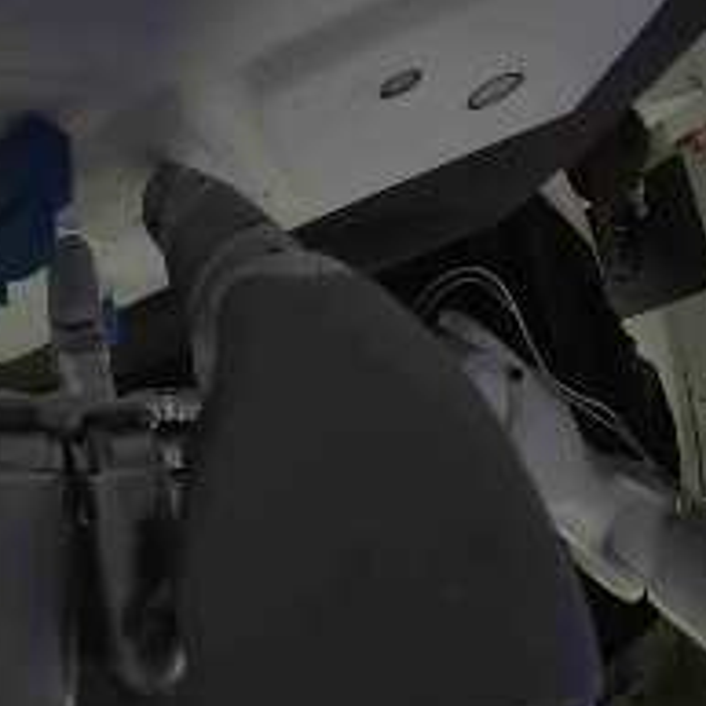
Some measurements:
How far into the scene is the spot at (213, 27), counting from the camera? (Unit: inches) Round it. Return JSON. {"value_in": 4}
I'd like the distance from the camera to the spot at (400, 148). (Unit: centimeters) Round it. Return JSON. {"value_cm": 21}
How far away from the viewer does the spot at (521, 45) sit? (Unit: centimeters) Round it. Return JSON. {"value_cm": 15}
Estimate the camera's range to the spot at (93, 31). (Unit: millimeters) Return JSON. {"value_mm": 76}
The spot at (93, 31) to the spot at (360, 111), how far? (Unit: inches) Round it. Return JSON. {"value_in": 3}
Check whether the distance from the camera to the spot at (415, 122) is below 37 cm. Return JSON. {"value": true}
